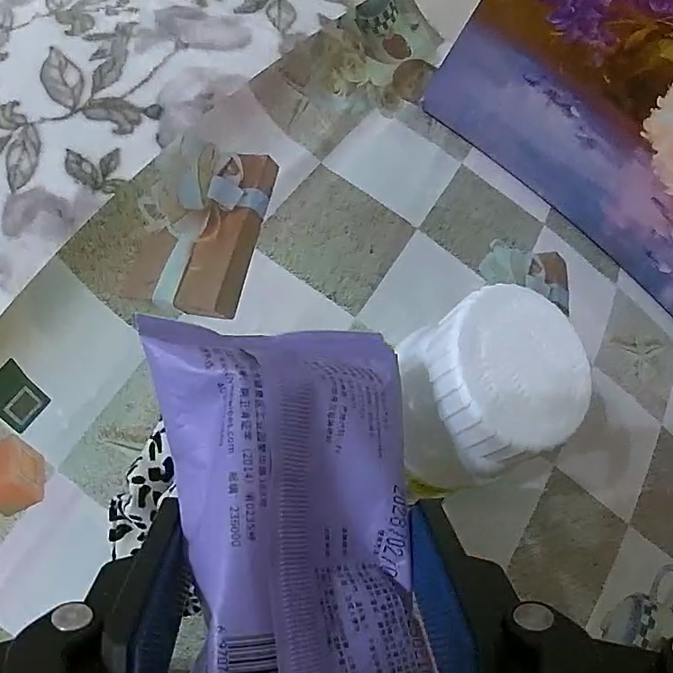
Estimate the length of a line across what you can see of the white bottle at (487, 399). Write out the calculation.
Actual size ≈ 4.6 cm
Edge pixels: (445, 316), (520, 463)
Size in the image = √((520 - 445)² + (463 - 316)²) = 165 px
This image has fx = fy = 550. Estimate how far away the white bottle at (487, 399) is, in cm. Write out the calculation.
Distance from the camera = focal length × actual size / size in the image = 550 × 4.6 / 165 = 15.3 cm
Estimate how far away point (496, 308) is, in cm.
15.0
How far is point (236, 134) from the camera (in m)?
0.264
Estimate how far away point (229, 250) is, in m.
0.252
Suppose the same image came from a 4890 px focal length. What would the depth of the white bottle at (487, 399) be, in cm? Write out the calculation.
Distance from the camera = focal length × actual size / size in the image = 4890 × 4.6 / 165 = 136.3 cm
